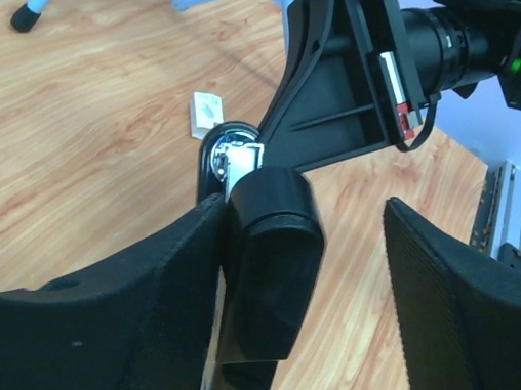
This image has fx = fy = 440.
1. Is the small white box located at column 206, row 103 less than 8.6in from where the fingers end? (yes/no)
no
